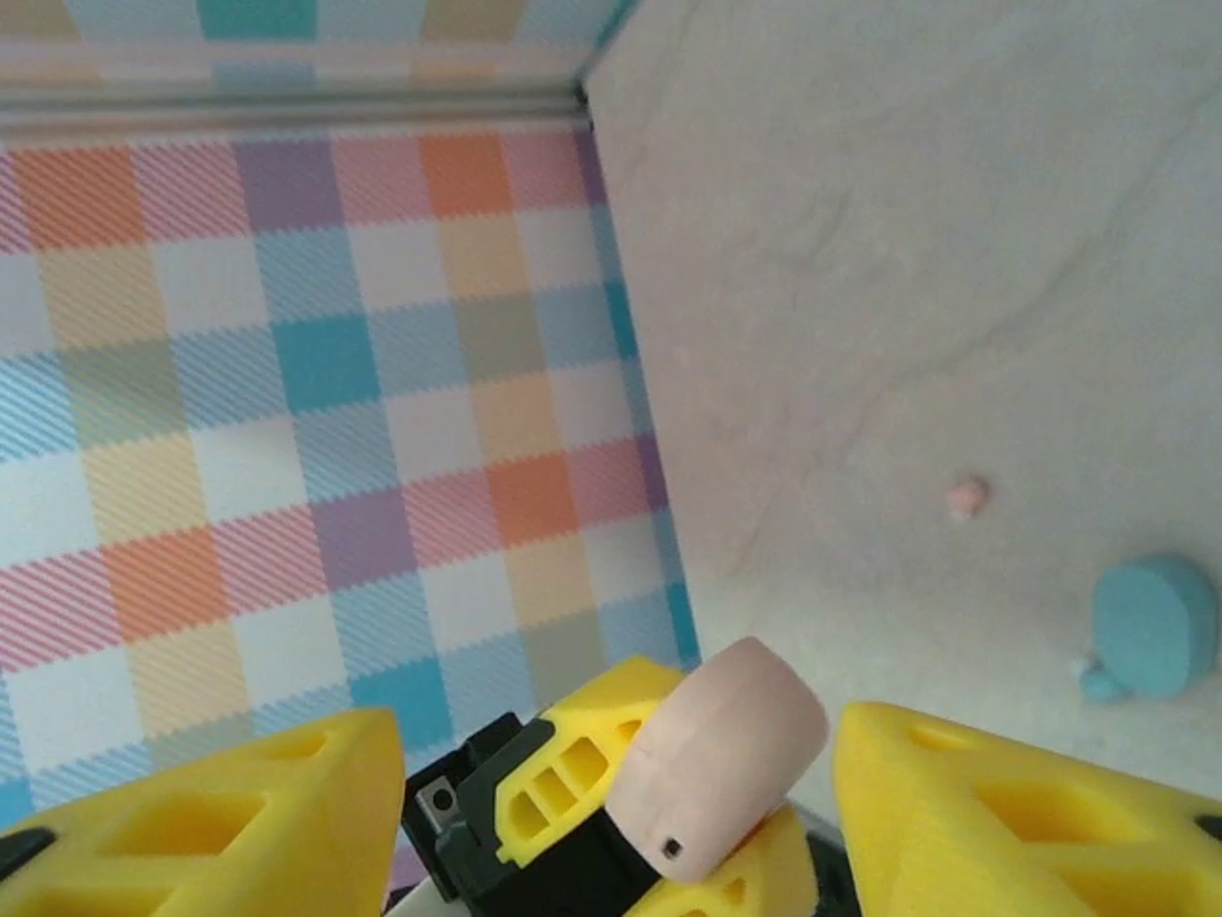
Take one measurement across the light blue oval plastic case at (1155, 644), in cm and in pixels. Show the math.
Real span: about 6.1 cm
Endpoints: (1155, 556), (1155, 696)
Apparent span = 696 - 556 = 140 px
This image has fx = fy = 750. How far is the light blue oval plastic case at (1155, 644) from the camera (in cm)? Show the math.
Depth = focal length * real span / apparent span = 750 * 6.1 / 140 = 32.7 cm
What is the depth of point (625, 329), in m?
0.847
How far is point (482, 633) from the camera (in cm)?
76.8
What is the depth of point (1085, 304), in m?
0.338
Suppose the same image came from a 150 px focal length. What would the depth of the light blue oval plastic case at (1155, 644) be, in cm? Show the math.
Depth = focal length * real span / apparent span = 150 * 6.1 / 140 = 6.5 cm
